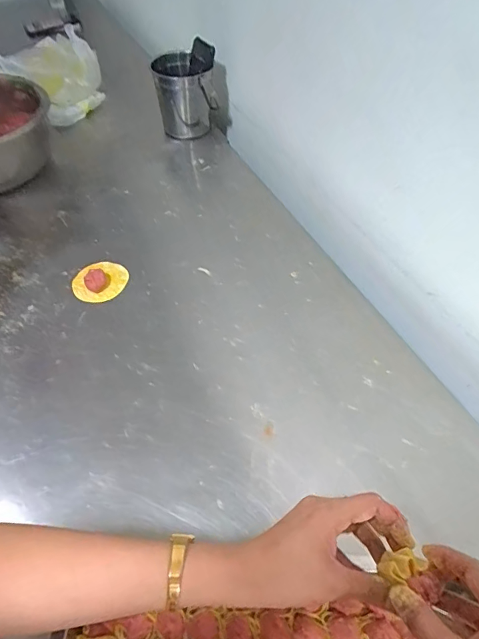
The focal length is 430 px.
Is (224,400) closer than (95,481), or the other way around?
(95,481)

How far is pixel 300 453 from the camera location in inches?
20.10

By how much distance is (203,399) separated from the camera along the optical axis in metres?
0.553

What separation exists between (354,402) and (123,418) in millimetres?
293

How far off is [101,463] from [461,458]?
41.6cm

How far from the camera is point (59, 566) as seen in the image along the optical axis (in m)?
0.284

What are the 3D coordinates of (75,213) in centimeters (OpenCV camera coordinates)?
(-30.7, -19.8, 80.7)

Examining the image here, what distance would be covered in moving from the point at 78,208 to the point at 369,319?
56.6 cm

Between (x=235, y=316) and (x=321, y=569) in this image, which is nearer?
(x=321, y=569)

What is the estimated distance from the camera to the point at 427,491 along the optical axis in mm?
478

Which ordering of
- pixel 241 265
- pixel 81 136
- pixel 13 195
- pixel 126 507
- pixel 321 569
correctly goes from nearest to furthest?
pixel 321 569, pixel 126 507, pixel 241 265, pixel 13 195, pixel 81 136

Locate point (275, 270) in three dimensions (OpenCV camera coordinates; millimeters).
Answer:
(58, -79, 690)

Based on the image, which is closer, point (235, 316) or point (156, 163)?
point (235, 316)

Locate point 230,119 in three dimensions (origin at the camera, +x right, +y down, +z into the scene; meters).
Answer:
(-0.020, -0.438, 0.941)

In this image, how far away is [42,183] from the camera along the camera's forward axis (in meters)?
0.841

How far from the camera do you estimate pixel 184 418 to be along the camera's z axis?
0.538m

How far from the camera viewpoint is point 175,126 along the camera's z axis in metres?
0.911

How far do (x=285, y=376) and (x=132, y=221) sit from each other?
42.0 centimetres

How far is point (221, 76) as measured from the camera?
85.4 centimetres

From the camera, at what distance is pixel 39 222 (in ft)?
2.632

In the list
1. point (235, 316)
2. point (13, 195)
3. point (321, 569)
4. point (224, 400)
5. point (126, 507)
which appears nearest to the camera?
point (321, 569)

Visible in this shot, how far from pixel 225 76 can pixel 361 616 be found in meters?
0.895

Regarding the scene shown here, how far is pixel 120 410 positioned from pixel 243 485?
7.16 inches
